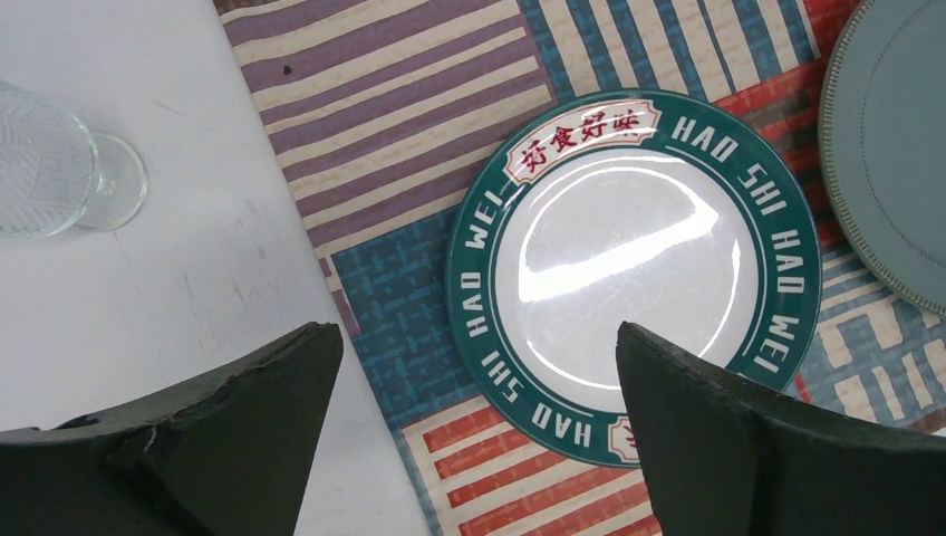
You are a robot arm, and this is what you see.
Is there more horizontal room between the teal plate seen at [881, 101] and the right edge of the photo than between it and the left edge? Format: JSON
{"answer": "no"}

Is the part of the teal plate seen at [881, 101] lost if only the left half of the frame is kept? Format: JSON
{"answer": "yes"}

